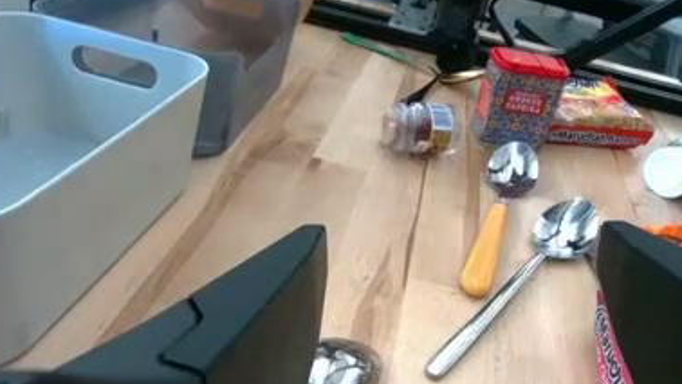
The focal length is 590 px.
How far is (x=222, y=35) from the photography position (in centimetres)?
56.9

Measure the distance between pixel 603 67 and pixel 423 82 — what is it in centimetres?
28.5

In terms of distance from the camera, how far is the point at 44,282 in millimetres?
262

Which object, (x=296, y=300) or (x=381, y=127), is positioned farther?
(x=381, y=127)

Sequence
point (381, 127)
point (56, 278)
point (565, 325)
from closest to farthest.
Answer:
point (56, 278)
point (565, 325)
point (381, 127)

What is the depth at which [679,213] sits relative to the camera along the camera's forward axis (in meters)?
0.469

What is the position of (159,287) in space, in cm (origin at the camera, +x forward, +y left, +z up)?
(31.6, 9.1, -4.8)

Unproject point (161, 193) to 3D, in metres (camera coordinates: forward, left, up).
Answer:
(0.350, 0.101, 0.000)

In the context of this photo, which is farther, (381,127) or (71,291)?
(381,127)

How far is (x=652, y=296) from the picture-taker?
0.083 m

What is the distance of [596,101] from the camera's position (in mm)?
582

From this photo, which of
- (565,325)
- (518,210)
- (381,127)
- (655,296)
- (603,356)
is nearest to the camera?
(655,296)

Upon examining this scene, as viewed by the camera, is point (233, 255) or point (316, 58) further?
point (316, 58)

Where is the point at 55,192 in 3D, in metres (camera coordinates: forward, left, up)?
(0.243, 0.110, 0.001)

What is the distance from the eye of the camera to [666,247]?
88 mm

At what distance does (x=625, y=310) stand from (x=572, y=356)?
0.246 metres

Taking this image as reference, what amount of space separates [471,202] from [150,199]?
0.733 feet

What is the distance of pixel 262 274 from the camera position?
0.281 ft

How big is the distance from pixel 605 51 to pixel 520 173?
1.074 ft

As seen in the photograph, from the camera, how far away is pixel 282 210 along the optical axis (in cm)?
38.8

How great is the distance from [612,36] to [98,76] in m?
0.566

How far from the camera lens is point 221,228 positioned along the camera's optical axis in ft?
1.197

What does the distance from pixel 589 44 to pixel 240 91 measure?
1.535 ft
